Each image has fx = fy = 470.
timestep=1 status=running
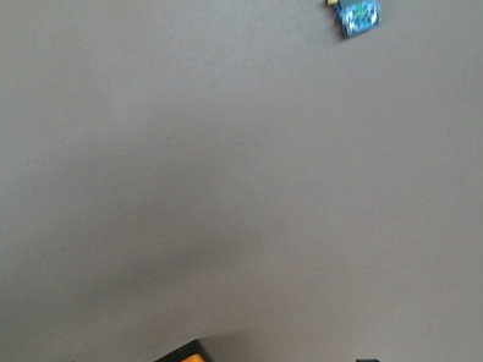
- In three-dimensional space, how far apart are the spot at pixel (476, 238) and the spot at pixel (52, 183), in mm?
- 464 millimetres
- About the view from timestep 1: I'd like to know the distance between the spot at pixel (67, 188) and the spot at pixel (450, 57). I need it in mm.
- 412 millimetres
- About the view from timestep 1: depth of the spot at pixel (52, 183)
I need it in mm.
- 487 millimetres
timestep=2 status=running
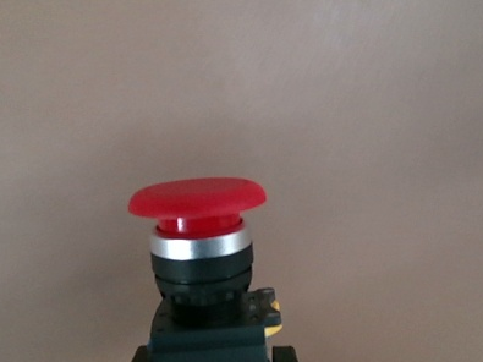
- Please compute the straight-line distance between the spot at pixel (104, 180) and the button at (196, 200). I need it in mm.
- 241 millimetres
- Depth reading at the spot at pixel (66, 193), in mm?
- 354 millimetres
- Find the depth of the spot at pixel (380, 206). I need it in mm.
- 357 millimetres
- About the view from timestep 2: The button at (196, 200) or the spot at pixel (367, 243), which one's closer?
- The button at (196, 200)
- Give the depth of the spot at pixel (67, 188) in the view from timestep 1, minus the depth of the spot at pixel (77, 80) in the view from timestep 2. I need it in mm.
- 150 millimetres
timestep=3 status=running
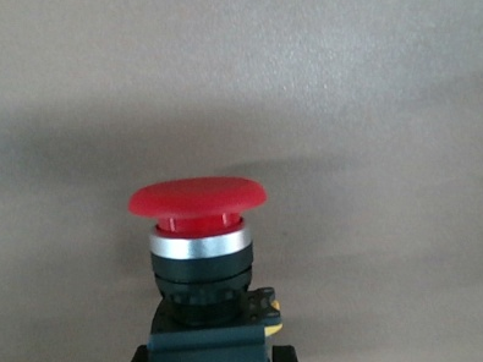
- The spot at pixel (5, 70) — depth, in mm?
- 161 millimetres
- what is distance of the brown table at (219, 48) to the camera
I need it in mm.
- 161 millimetres
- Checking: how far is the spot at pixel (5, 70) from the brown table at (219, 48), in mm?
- 72 millimetres
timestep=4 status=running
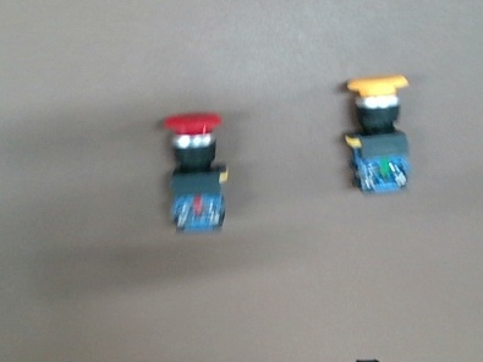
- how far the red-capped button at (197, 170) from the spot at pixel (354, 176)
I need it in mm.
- 112 millimetres
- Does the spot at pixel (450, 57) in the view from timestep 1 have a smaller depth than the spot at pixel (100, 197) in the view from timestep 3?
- No
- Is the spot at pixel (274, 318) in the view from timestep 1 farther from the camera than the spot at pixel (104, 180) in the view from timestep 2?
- Yes
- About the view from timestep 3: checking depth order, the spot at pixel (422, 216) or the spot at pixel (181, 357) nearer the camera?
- The spot at pixel (181, 357)
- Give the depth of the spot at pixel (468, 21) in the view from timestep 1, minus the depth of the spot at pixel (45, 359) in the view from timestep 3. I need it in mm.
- 292 millimetres
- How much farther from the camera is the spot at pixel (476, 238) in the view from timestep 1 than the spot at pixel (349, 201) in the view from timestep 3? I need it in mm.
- 353 millimetres
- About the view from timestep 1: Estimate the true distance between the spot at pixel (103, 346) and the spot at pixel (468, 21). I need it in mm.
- 521 millimetres
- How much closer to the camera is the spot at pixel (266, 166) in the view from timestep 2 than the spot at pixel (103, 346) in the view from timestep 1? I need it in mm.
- 181 millimetres
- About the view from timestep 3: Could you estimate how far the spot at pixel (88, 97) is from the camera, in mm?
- 163 millimetres
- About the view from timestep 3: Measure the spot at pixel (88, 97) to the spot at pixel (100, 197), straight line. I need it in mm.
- 35 millimetres
